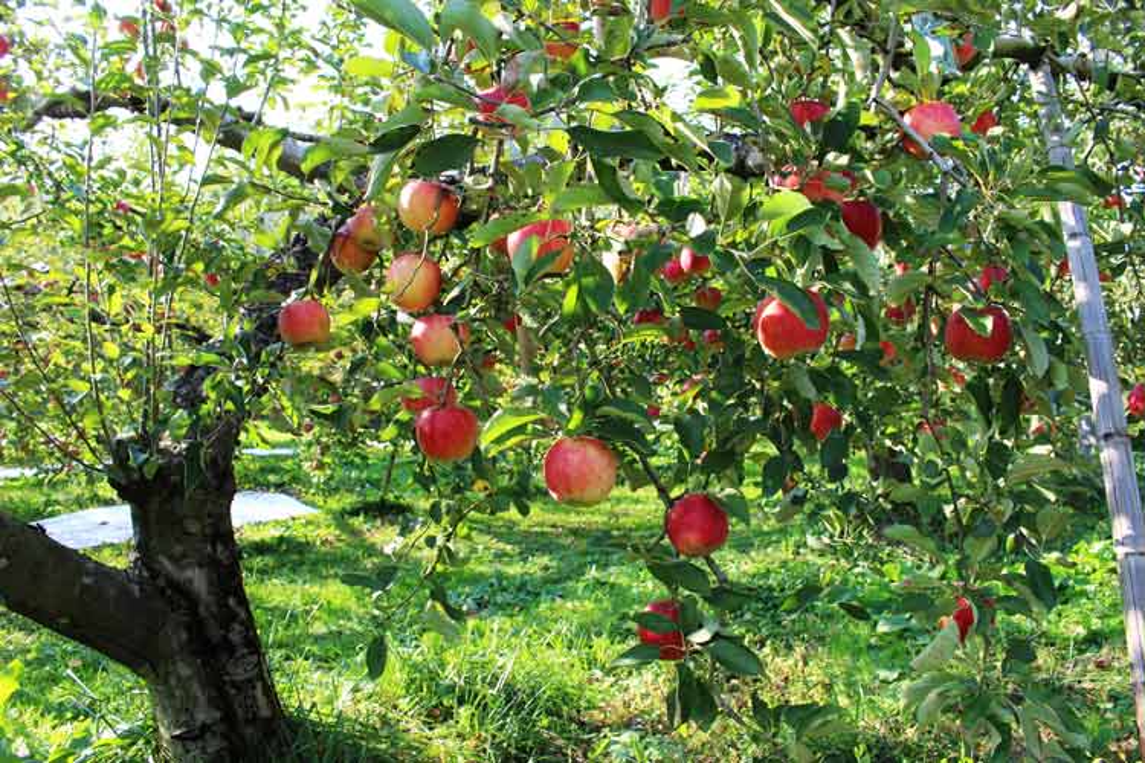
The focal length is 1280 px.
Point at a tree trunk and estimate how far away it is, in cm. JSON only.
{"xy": [202, 611], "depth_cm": 257.1}
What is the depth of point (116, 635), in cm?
240.3
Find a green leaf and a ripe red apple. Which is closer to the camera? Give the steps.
Green leaf: at (616, 144), depth ≈ 124.3 cm
Ripe red apple: at (580, 470), depth ≈ 158.9 cm
Depths: 124.3 < 158.9
Closer: green leaf
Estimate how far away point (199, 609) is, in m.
2.570
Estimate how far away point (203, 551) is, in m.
2.580
